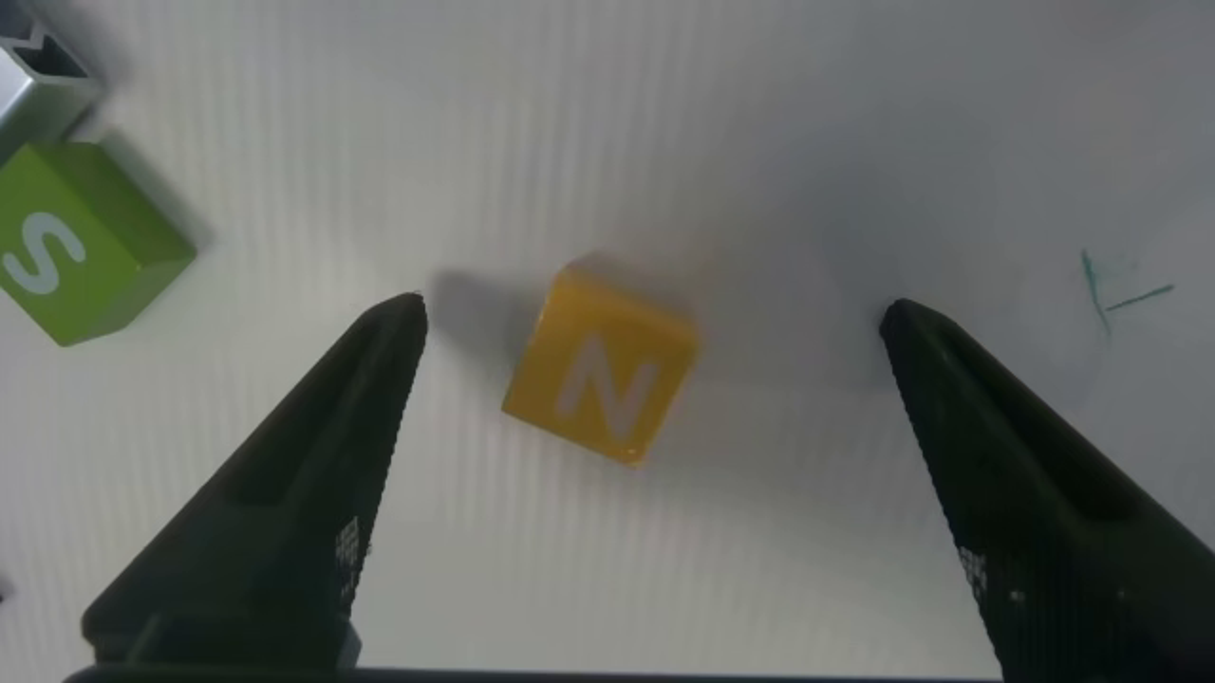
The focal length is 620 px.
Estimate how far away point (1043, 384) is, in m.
0.12
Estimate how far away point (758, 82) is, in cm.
11.3
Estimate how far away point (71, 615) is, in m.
0.17
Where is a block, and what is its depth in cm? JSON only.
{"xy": [610, 353], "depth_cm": 11.5}
